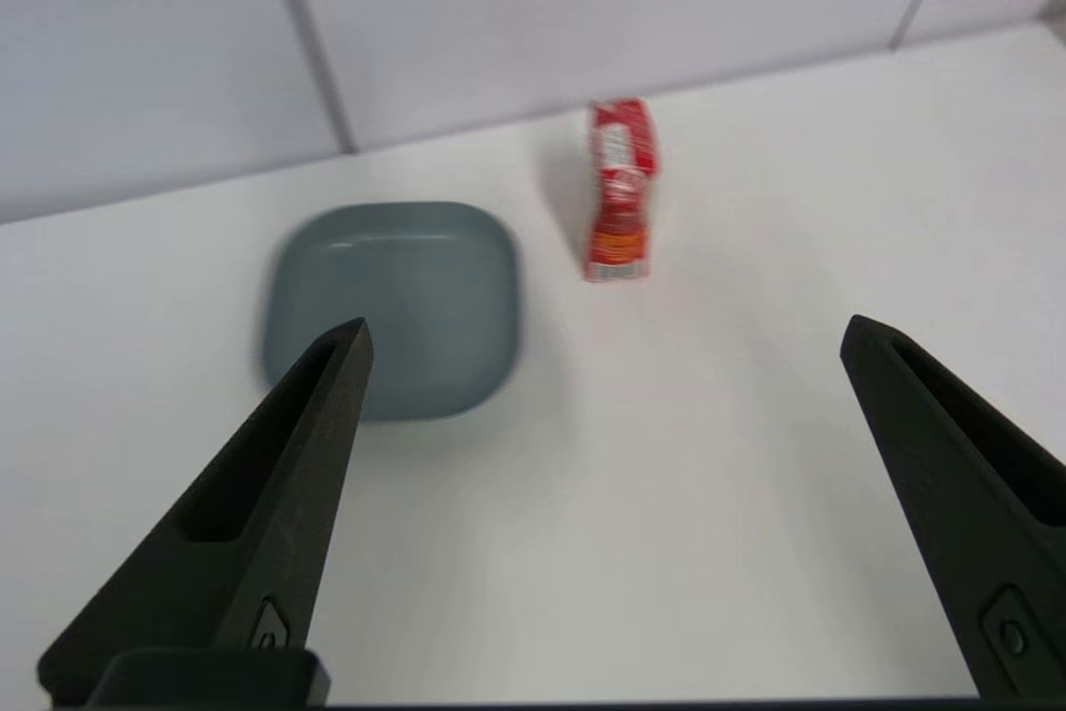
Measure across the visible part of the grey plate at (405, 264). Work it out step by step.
Physical size ~ 14.3 cm
Edge pixels: (270, 311), (518, 311)
Size in the image = 518 - 270 = 248 px
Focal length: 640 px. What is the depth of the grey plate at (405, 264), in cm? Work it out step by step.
Distance from the camera = focal length * physical size / size in the image = 640 * 14.3 / 248 = 36.9 cm
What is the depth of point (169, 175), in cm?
40.3
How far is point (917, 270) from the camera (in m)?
0.397
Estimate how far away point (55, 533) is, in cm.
30.8
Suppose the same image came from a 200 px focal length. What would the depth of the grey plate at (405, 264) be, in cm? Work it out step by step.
Distance from the camera = focal length * physical size / size in the image = 200 * 14.3 / 248 = 11.5 cm
